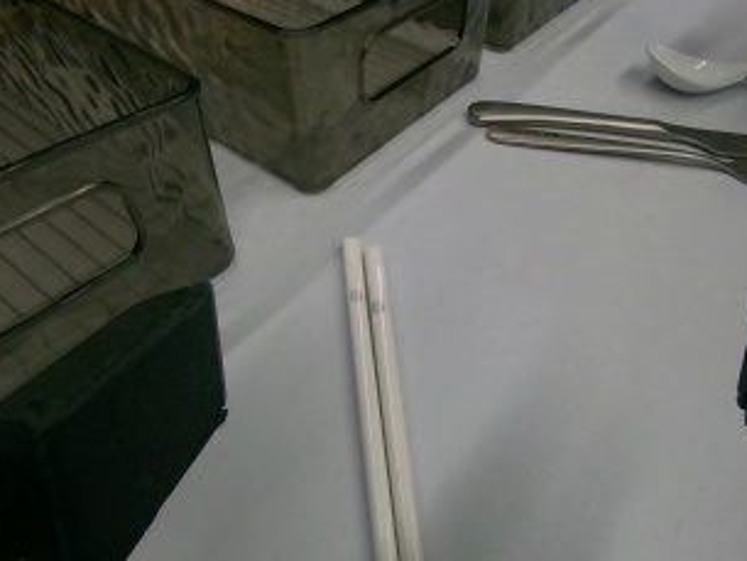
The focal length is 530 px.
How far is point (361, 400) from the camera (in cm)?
18.2
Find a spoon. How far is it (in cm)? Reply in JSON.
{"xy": [709, 74], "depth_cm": 32.7}
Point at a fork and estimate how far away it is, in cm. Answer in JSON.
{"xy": [709, 158], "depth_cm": 28.7}
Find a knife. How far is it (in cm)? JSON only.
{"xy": [635, 126], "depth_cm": 29.5}
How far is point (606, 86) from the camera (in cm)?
33.2
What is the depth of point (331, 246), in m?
0.229
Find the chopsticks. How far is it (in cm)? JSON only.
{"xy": [375, 390], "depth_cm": 18.6}
